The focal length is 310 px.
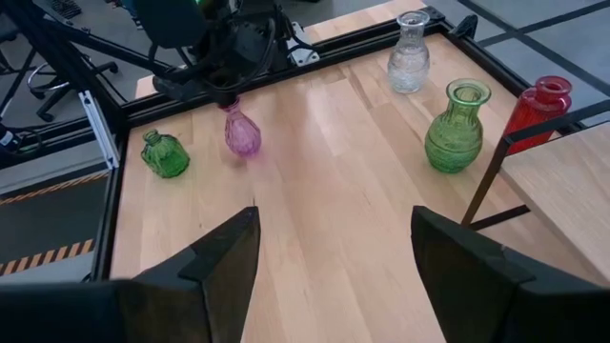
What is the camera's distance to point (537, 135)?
26.8 centimetres

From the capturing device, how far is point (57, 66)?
534 mm

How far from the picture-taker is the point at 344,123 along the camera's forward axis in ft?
1.855

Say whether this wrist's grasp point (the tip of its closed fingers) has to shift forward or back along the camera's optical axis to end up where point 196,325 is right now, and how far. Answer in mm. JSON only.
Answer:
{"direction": "back", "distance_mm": 51}

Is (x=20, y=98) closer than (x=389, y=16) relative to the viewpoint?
No

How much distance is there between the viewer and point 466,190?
44.2 centimetres

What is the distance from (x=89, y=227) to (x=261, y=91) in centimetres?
154.8

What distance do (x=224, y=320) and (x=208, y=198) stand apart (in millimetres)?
466

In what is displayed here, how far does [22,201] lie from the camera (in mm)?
1903

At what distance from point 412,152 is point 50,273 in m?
1.844

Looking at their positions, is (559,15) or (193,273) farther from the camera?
(559,15)

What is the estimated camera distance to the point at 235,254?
0.078 meters

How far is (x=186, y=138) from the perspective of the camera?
61.9 centimetres

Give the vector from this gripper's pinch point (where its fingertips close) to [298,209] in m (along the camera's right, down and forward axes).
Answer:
(-0.018, 0.041, 0.362)

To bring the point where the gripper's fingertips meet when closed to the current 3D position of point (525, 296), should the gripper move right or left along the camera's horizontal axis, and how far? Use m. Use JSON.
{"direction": "right", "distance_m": 0.029}

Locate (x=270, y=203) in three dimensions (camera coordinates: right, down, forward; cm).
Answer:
(-5.3, 5.2, 48.7)

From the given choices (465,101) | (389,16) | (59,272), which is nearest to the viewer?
(465,101)

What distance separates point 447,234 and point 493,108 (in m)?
0.543

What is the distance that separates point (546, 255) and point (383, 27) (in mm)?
552

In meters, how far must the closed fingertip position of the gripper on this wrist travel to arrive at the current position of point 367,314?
0.306

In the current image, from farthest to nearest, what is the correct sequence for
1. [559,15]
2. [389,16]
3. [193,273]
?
[559,15], [389,16], [193,273]

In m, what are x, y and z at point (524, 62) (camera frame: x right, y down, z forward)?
(1.288, -0.628, 1.786)

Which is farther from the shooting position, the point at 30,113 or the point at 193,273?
the point at 30,113

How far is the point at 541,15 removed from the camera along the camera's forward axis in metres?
2.032

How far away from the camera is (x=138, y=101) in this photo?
69.2 cm

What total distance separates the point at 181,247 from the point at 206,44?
11.53 inches

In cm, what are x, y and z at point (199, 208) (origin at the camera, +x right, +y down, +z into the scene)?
(-17.1, 6.2, 50.6)
